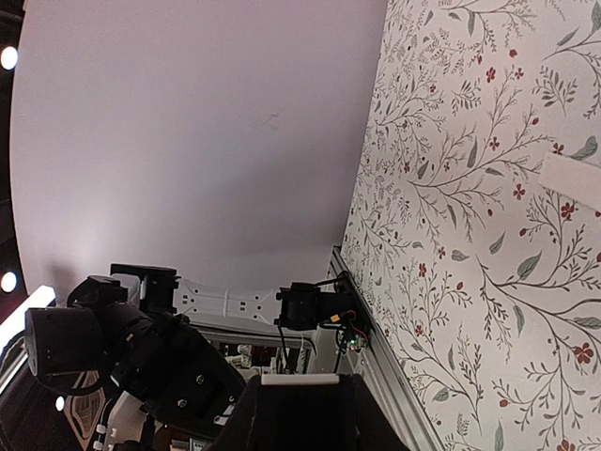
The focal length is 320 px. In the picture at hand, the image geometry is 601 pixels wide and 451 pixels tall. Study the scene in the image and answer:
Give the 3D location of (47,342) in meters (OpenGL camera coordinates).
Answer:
(-0.191, -0.089, -0.176)

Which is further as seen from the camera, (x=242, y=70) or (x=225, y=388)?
(x=242, y=70)

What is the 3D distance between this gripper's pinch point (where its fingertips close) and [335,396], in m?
0.02

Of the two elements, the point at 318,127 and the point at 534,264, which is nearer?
the point at 534,264

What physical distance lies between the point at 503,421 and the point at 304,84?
0.69 meters

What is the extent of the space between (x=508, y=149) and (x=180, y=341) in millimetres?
319

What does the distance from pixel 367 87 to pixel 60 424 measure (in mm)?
4053

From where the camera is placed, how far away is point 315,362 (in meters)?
0.82

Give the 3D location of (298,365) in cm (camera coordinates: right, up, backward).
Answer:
(-1.2, -44.9, -95.5)

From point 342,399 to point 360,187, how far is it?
613 mm

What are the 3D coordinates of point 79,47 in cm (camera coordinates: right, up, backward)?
(-53.9, 42.6, -56.4)

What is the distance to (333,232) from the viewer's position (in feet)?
2.58

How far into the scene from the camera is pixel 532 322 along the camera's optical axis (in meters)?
0.20

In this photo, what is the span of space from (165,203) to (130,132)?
191mm

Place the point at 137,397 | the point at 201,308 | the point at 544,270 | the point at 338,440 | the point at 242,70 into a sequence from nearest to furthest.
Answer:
the point at 338,440
the point at 137,397
the point at 544,270
the point at 201,308
the point at 242,70

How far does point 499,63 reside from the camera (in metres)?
0.26

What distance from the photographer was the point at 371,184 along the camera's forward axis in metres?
0.61

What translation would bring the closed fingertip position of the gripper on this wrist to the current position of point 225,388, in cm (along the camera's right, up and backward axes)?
(-5.3, -5.9, -10.1)

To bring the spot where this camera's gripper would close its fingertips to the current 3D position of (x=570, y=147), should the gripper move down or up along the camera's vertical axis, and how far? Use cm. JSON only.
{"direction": "up", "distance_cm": 11.0}

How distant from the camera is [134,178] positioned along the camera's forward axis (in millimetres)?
692

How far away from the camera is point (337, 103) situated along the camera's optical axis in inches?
26.94

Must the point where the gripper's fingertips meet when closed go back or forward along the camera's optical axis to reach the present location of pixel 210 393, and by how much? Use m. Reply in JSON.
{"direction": "forward", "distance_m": 0.099}

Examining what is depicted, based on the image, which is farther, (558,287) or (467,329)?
(467,329)

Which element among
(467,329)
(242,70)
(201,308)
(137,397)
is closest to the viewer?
(137,397)

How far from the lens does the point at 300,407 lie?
7.6cm

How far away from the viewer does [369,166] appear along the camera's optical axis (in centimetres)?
62.8

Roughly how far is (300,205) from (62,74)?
2.275 ft
